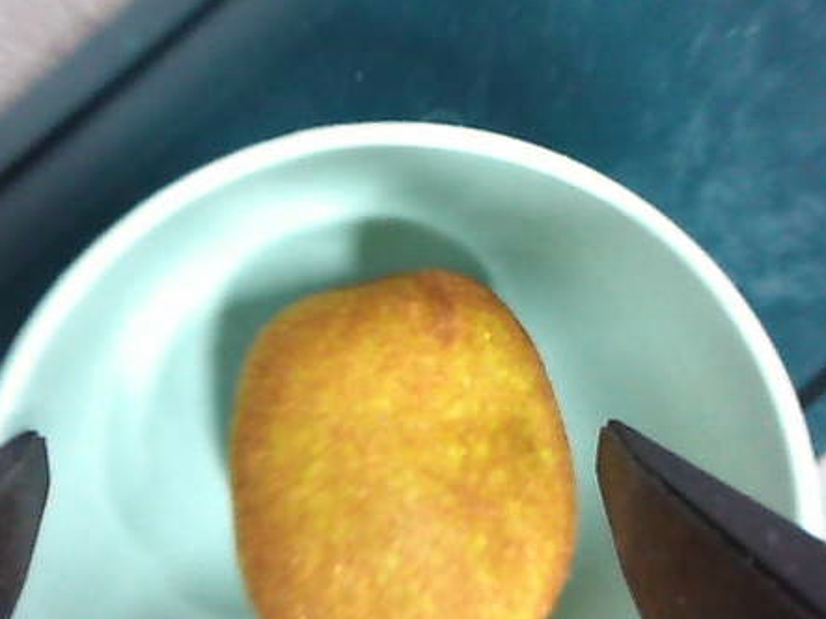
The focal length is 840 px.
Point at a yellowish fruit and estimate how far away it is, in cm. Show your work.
Position in the image: (403, 478)
Edge pixels: (231, 499), (573, 469)
Span in pixels = √((573 − 231)² + (499 − 469)²) = 343 px
True span ≈ 5.7 cm
Depth = focal length × true span ÷ span in pixels = 840 × 5.7 ÷ 343 = 14.0 cm
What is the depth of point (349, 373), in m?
0.134
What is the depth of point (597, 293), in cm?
16.2
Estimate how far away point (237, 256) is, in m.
0.174
